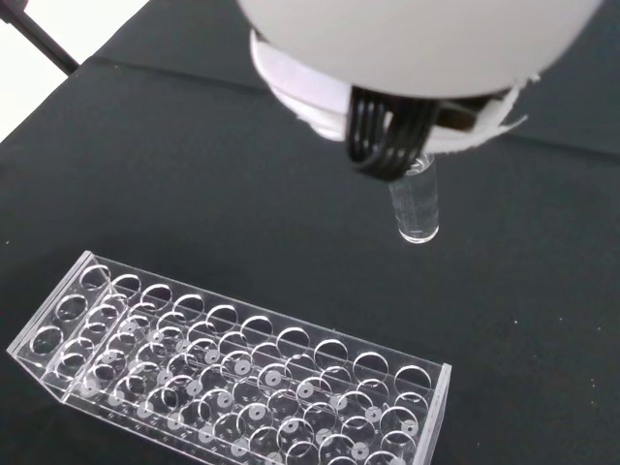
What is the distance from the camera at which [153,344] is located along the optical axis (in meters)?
0.426

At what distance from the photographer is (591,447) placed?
360 mm

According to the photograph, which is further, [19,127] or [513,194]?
[19,127]

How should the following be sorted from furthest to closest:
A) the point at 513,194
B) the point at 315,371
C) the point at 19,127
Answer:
the point at 19,127
the point at 513,194
the point at 315,371

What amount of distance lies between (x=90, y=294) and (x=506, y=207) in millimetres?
332

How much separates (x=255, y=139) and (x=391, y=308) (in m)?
0.226

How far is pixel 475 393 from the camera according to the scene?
0.387 m

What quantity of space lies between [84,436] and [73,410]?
2.3 centimetres

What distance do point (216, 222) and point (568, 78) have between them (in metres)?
0.358

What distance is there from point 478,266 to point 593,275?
0.266 feet

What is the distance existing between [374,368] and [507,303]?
0.109 meters

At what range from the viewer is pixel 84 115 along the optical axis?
61.0 cm

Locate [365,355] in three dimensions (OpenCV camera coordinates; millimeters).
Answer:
(36, 84, 406)

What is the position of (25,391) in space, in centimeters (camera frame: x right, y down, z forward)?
(-20.0, 11.0, 41.6)

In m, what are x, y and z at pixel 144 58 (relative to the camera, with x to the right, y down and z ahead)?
(-0.187, -0.195, 0.664)

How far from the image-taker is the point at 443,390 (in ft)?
1.212

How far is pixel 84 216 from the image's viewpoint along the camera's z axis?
1.707ft

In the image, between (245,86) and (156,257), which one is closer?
(156,257)

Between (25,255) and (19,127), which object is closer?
(25,255)

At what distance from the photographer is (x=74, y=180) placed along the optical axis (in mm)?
550

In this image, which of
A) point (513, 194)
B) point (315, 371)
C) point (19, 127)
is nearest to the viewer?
point (315, 371)

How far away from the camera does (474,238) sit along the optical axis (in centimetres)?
46.5

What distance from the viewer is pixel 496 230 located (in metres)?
0.468
